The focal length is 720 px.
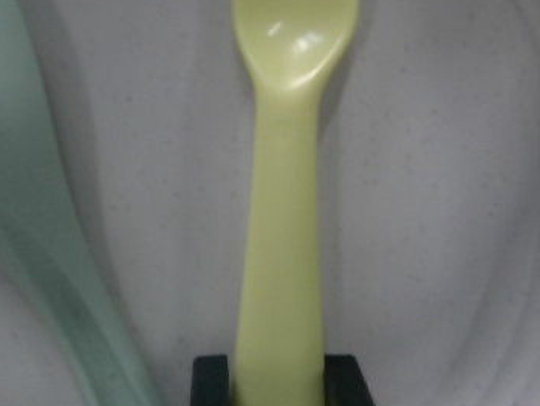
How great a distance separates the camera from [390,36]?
16.6 cm

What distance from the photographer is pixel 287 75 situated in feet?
0.509

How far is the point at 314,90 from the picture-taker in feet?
0.509

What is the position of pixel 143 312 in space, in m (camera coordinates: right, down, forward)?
(-0.030, 0.026, 0.170)

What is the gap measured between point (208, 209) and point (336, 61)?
0.045 m

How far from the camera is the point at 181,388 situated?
0.173 metres

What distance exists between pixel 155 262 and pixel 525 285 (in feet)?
0.279

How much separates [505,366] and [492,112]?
59 millimetres

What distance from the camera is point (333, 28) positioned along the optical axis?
0.155 meters

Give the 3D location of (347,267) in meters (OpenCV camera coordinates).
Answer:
(0.018, 0.015, 0.175)

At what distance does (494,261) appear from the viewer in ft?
0.568

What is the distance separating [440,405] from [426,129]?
6.6 cm

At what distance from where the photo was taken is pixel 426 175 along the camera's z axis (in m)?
0.173

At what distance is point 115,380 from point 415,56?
10.3 centimetres

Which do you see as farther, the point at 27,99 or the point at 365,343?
the point at 365,343

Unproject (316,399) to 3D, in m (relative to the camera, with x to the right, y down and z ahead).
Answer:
(0.009, 0.039, 0.148)

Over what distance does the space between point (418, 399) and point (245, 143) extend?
0.075 meters

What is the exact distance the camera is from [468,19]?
165mm

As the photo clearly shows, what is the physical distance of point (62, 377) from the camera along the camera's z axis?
0.170 metres
